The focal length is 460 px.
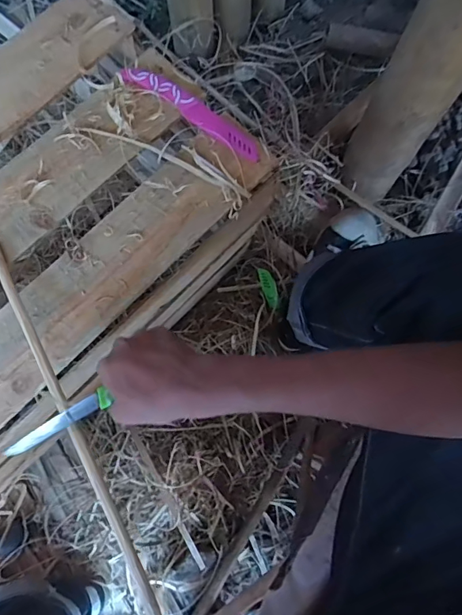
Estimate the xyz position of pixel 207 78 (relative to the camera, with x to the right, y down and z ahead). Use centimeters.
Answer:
(-5.2, -46.1, 94.6)

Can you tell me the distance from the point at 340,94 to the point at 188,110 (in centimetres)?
55.3

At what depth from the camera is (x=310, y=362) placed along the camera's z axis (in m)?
0.378

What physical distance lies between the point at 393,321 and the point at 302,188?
0.419m

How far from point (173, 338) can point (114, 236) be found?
0.150 metres

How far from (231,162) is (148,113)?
0.374 feet

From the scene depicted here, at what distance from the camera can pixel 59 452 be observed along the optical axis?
789mm

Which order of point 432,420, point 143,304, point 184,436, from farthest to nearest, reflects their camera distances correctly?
point 184,436 → point 143,304 → point 432,420

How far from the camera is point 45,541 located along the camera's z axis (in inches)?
28.54

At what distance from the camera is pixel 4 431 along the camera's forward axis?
1.524ft

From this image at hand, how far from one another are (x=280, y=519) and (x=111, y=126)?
683 millimetres

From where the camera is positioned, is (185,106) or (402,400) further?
(185,106)

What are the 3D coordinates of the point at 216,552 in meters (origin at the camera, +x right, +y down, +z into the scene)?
(-0.026, 0.410, 0.756)

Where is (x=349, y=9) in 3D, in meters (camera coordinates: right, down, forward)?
(0.250, -0.639, 1.042)

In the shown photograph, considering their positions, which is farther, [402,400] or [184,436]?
[184,436]

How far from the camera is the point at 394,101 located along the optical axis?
63.3 cm

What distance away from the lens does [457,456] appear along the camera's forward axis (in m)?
0.395

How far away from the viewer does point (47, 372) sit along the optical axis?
0.428 metres

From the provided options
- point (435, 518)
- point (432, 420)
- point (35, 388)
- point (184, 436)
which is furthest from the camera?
point (184, 436)

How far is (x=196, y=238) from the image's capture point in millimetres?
525

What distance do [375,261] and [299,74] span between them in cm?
54.7

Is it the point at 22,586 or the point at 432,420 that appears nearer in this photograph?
the point at 432,420

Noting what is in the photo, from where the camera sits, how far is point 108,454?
78.8 cm
